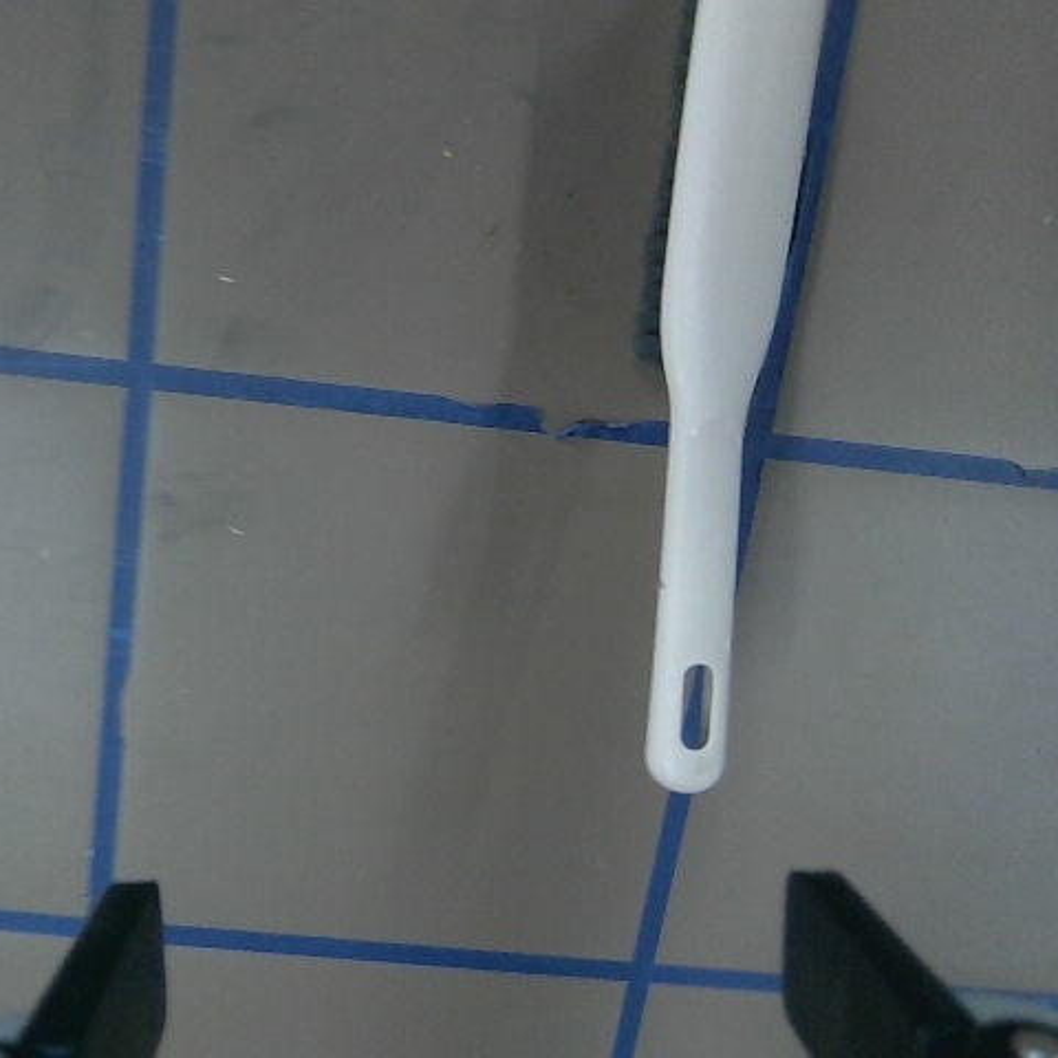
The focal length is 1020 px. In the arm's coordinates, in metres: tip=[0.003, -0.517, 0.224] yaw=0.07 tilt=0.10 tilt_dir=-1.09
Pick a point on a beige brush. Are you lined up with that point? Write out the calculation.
Beige brush: pixel (728, 331)
Going straight down, the gripper lands at: (402, 557)
Offset right in the image ≈ 0.107 m
Offset up in the image ≈ 0.085 m
Image right, in the arm's axes = (cos(yaw), sin(yaw)) = (cos(0.07), sin(0.07)) = (0.998, 0.070)
Image up, in the arm's axes = (-sin(yaw), cos(yaw)) = (-0.070, 0.998)
Move = offset right × image right + offset up × image up = 0.107 × (0.998, 0.070) + 0.085 × (-0.070, 0.998) = (0.101, 0.092) m
Goal = tip + move = (0.003, -0.517) + (0.101, 0.092) = (0.104, -0.425) m
Distance to move = √(0.101² + 0.092²) = 0.137 m
Lined up (within 0.02 m)? 0.137 ≥ 0.02, so no
